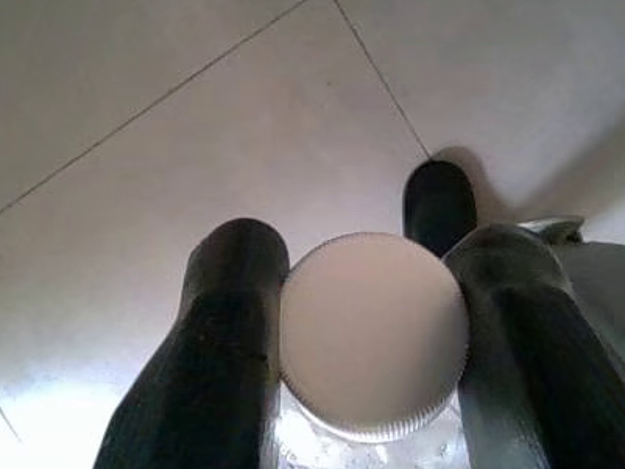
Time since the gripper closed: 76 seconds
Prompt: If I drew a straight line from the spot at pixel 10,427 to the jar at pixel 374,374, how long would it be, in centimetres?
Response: approximately 78 centimeters

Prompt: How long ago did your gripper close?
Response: My gripper closed 76 seconds ago.

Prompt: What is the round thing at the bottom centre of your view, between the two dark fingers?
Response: A white ridged screw cap

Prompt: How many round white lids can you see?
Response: One

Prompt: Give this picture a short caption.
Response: Gripper holding a capped container above a tiled floor

